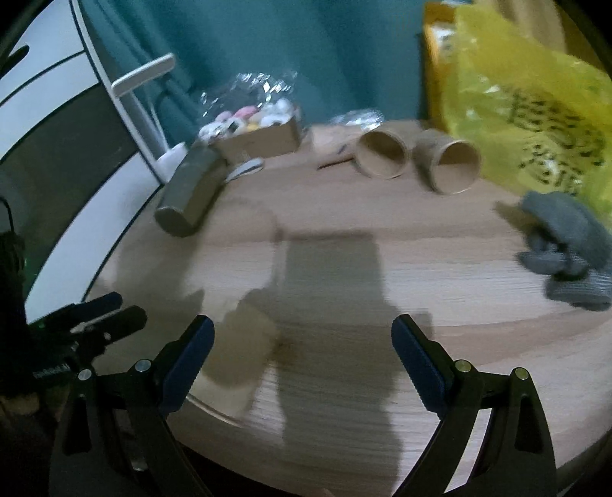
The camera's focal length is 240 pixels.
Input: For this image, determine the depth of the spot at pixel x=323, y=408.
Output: ~14.6 centimeters
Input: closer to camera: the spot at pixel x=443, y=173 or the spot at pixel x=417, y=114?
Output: The spot at pixel x=443, y=173
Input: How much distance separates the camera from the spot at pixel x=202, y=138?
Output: ~41.4 centimeters
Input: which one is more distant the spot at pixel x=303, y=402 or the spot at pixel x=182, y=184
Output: The spot at pixel x=182, y=184
